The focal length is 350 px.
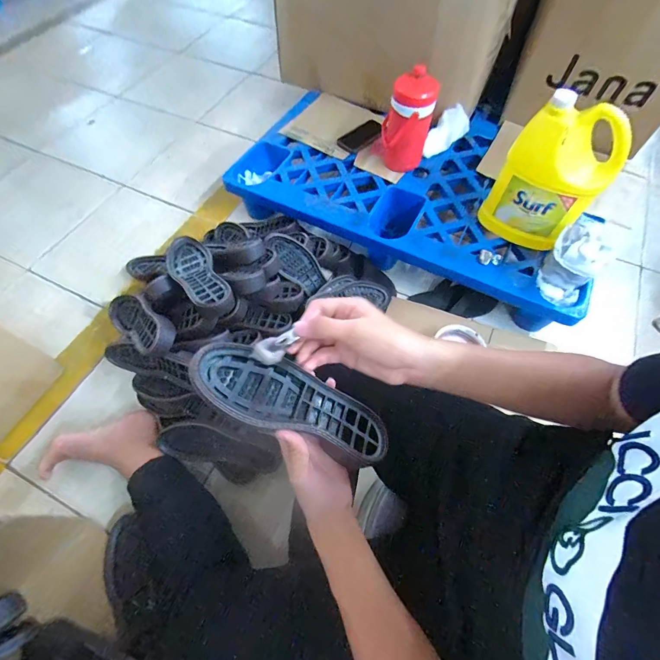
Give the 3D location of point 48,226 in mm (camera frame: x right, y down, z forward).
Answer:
(-922, -337, 1128)

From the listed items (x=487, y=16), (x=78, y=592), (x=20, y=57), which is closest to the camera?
(x=78, y=592)

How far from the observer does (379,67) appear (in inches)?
51.77

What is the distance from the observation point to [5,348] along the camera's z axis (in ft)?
2.300

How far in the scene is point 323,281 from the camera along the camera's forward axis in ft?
2.934

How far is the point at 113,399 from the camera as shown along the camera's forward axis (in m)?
0.788

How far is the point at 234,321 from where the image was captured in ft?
2.431

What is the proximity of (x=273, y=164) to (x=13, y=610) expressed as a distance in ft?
3.776

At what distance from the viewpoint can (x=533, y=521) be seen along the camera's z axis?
0.414 meters

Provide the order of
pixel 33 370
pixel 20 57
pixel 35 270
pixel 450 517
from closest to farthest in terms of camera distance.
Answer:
pixel 450 517
pixel 33 370
pixel 35 270
pixel 20 57

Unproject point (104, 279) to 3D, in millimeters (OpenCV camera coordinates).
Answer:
(-653, -146, 997)

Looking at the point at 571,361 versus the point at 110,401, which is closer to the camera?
the point at 571,361

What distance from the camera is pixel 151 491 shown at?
2.053ft

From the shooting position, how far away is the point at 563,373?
0.371 meters

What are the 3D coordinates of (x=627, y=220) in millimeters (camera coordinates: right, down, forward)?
(782, -287, 907)

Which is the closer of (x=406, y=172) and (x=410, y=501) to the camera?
(x=410, y=501)

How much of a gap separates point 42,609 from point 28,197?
1211mm

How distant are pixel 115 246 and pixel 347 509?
1.067 meters

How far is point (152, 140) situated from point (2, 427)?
110.5 cm

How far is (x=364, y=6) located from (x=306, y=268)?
37.44 inches

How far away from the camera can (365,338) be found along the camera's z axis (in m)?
0.334

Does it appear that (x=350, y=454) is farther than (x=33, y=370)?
No

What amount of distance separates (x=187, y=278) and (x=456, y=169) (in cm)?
83.3
